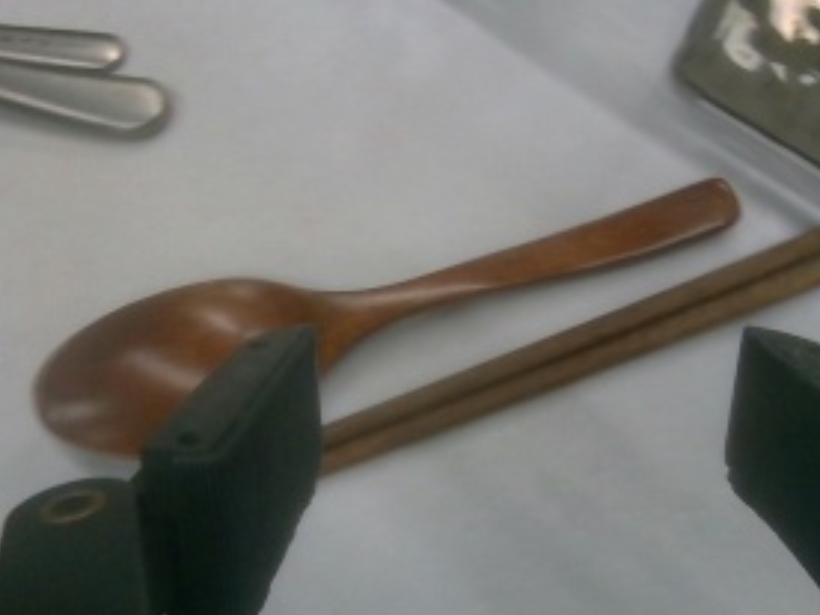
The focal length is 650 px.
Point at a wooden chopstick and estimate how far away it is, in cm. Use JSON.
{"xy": [806, 262], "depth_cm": 17.7}
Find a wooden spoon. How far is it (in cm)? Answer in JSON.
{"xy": [117, 375], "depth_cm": 14.4}
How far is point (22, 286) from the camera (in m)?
0.169
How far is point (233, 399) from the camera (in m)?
0.076
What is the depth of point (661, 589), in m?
0.155
